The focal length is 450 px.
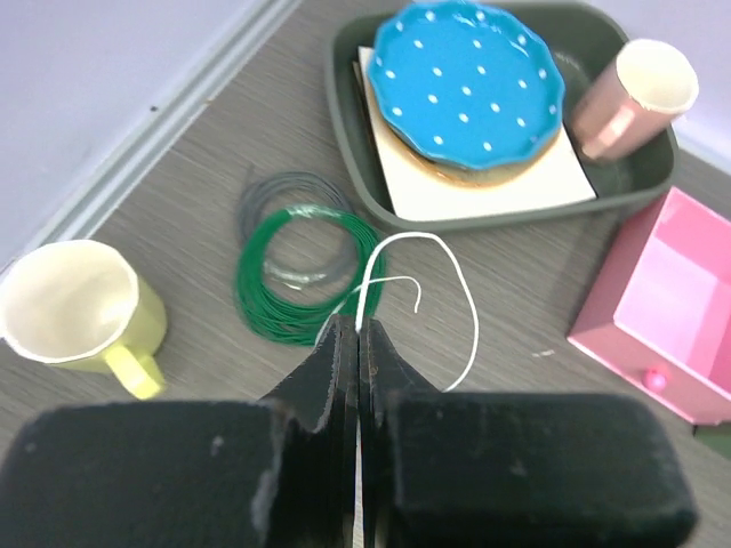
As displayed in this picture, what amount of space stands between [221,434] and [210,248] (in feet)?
1.357

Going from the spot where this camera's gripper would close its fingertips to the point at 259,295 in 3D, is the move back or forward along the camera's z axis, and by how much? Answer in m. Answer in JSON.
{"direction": "forward", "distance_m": 0.251}

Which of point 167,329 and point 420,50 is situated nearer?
point 167,329

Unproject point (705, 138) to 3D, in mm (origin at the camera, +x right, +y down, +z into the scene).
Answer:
(428, -174, 561)

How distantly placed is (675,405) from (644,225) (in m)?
0.176

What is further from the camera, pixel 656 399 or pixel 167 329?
pixel 656 399

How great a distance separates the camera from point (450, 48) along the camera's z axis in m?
0.458

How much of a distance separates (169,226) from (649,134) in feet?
1.577

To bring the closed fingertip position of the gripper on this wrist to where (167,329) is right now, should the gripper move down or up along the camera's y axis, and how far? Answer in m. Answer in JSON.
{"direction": "down", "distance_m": 0.028}

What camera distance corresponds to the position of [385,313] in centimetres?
42.6

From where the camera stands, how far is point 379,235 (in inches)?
17.55

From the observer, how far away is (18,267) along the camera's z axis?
0.282 metres

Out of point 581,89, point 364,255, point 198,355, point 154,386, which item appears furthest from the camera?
point 581,89

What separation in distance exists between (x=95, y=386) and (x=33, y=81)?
25.5 cm

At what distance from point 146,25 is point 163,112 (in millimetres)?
92

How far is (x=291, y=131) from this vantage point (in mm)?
473

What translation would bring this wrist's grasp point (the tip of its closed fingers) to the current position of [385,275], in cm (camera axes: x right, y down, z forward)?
(2.2, -1.9, 28.9)

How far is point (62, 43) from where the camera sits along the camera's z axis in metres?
0.367

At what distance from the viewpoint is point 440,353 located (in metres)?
0.421

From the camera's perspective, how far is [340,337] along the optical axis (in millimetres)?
124

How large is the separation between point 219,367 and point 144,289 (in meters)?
0.107

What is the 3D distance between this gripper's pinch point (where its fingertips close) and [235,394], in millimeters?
273

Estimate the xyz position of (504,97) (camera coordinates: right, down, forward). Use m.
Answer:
(0.138, -0.180, 0.448)

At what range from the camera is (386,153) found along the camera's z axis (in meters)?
0.441

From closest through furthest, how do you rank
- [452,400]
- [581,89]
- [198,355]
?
[452,400] < [198,355] < [581,89]

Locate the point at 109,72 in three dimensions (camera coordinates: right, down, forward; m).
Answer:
(-0.247, -0.195, 0.425)
